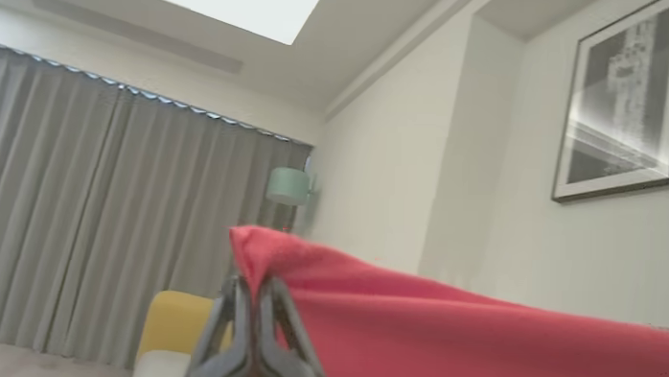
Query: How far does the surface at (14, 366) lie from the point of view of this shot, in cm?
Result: 236.0 centimetres
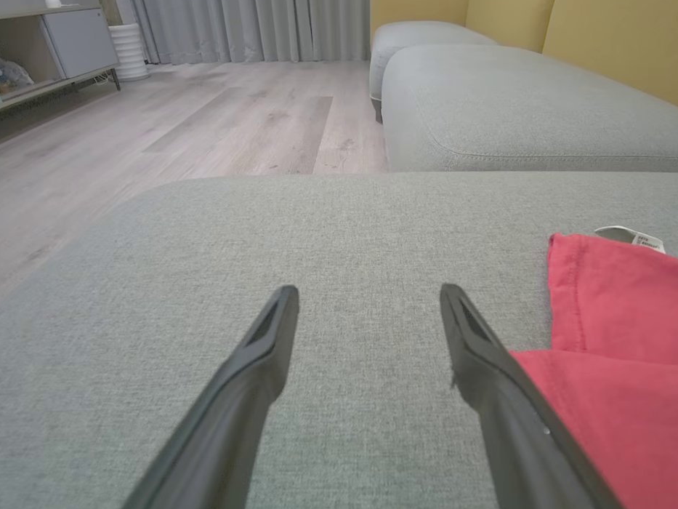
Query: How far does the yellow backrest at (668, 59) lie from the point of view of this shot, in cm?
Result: 72.6 centimetres
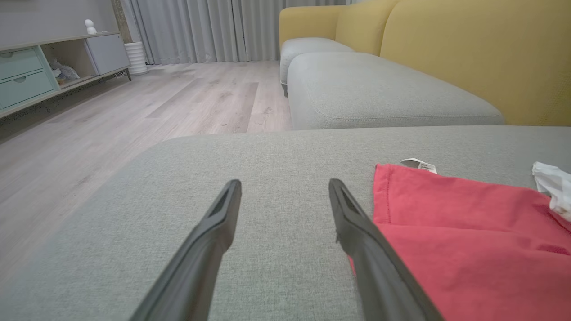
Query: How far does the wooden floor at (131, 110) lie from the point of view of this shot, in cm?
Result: 164.2 centimetres
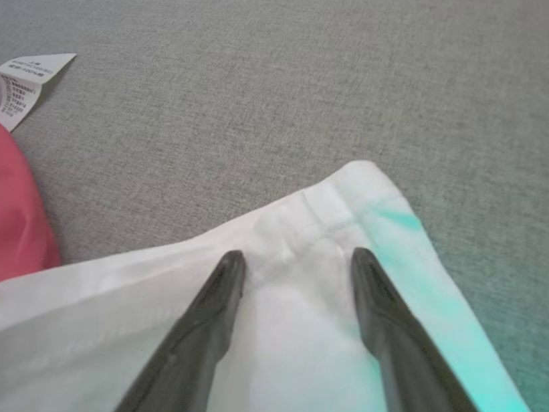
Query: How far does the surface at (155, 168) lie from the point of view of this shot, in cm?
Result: 14.0 centimetres
